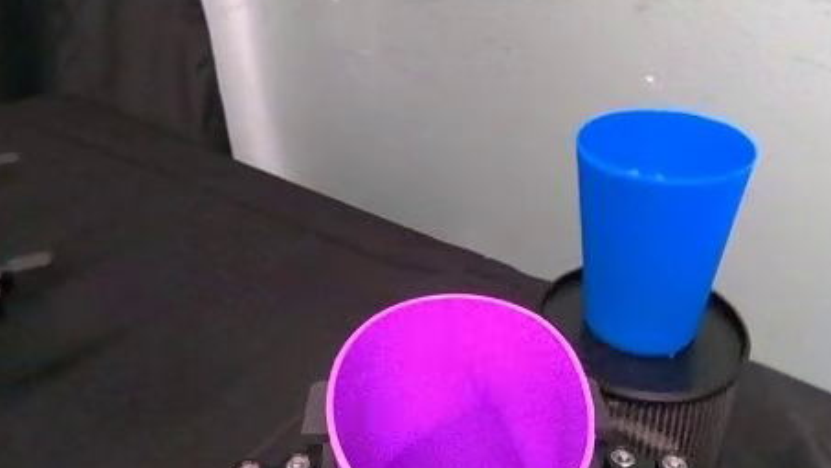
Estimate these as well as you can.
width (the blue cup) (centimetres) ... 5
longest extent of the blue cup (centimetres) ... 10
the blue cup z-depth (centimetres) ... 23
